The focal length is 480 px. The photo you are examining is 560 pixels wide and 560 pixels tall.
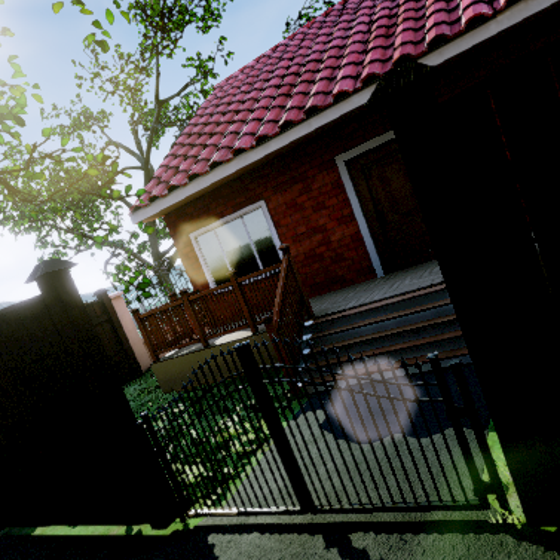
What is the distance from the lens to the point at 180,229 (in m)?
10.4

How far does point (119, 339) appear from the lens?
459 inches

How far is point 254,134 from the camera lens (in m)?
8.79

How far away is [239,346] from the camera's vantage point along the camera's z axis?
3.49 meters

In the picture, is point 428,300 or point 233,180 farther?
point 233,180

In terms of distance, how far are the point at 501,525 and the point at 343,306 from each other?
4.38 metres

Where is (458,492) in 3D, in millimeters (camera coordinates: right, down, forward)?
(1258, 1499, 3246)

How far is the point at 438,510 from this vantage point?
3051mm

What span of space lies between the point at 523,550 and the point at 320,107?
263 inches

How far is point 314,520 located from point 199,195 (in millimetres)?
7398

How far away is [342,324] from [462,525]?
153 inches

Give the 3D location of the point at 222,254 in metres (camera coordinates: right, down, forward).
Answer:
(-1.21, -0.51, 10.07)

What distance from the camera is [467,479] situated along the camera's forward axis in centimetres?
334

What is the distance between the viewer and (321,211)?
28.9 feet

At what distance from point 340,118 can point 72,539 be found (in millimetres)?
6894

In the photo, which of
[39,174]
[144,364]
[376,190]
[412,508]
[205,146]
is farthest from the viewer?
[144,364]

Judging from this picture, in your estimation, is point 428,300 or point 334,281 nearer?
point 428,300

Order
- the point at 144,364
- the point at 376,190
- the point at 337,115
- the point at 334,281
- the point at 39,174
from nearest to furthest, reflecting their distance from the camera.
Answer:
1. the point at 39,174
2. the point at 337,115
3. the point at 376,190
4. the point at 334,281
5. the point at 144,364

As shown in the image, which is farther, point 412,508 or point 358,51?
point 358,51

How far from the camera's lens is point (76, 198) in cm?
3169

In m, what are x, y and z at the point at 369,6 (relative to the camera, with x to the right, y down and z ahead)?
(1.84, -5.57, 10.21)

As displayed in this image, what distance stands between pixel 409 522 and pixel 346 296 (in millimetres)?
4930

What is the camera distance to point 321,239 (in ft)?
29.3
